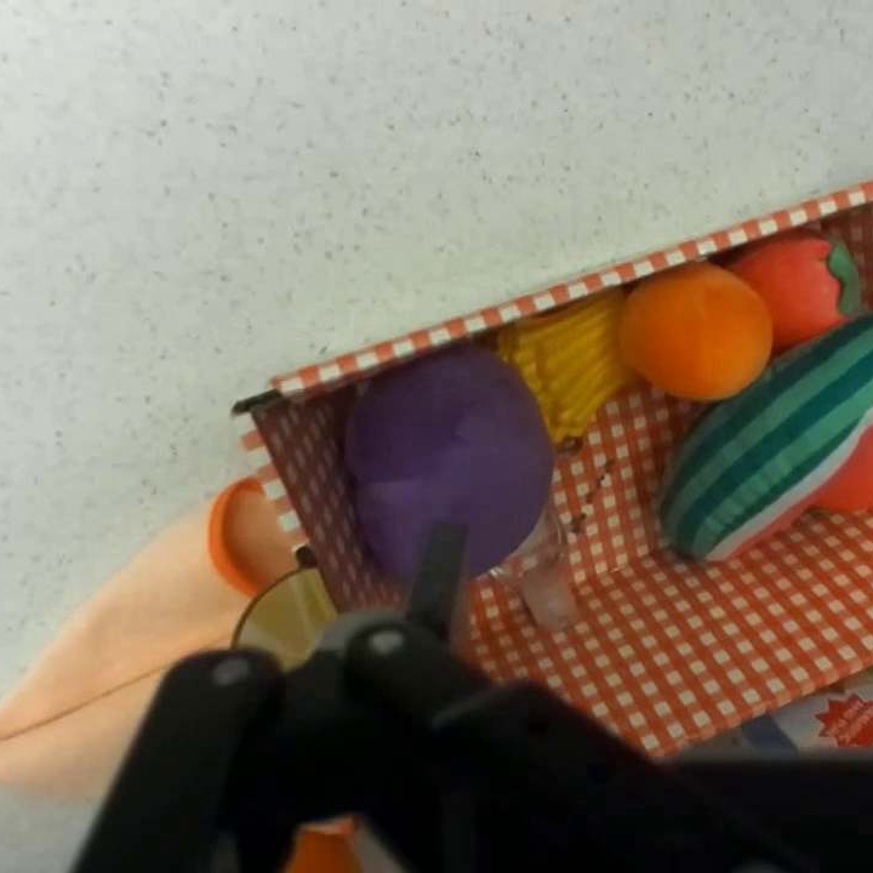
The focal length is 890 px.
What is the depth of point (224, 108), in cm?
29.7
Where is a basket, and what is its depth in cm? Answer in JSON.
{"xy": [703, 640], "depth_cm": 35.8}
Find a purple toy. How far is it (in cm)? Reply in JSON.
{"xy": [450, 452], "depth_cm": 28.7}
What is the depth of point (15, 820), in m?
0.368
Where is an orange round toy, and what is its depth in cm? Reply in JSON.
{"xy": [692, 319], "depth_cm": 31.0}
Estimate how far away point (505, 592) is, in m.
0.390
